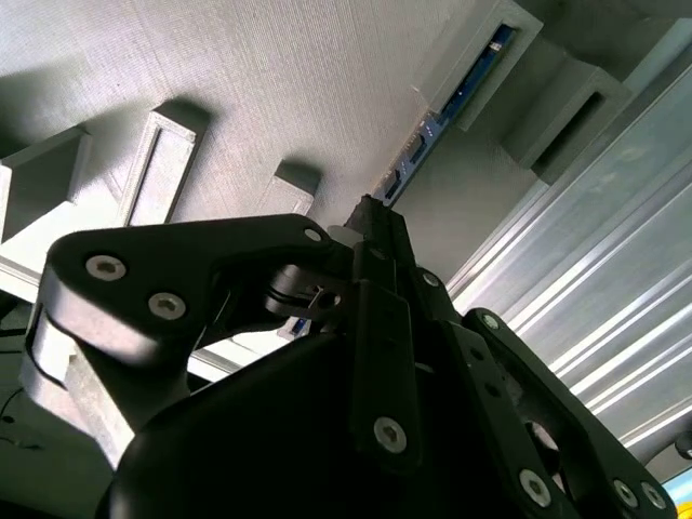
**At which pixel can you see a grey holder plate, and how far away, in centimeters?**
x=269, y=87, 15.1 centimeters

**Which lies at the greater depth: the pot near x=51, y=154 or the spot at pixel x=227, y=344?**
Pot not found.

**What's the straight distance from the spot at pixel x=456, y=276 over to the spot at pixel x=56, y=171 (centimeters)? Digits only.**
16.9

